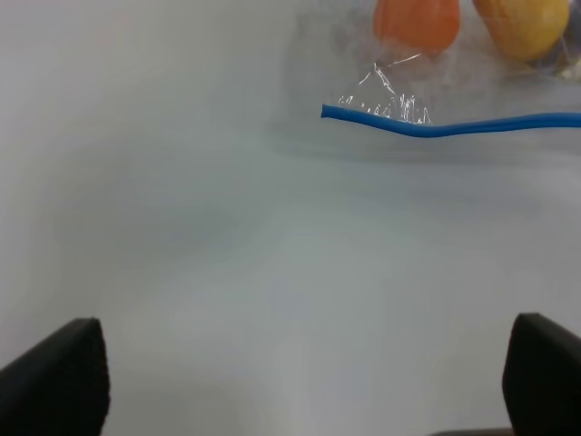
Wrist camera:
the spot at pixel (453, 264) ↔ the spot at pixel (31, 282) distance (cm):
32.6
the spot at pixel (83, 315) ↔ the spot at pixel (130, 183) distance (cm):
12.3
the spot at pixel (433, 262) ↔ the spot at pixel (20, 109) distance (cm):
39.6
